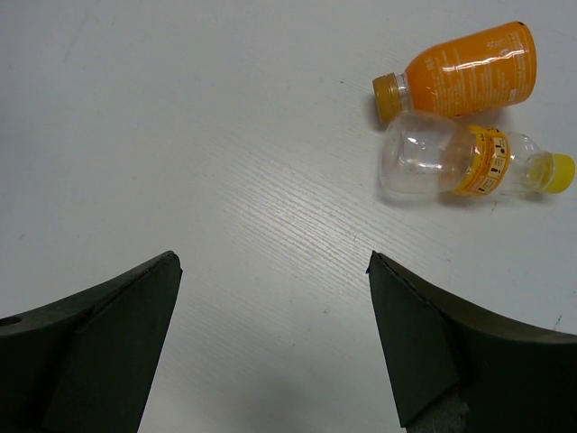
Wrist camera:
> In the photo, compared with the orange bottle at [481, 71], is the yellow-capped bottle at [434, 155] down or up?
down
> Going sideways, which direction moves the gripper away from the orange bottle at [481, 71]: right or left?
left
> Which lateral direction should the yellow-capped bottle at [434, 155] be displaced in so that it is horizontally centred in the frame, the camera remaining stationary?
left
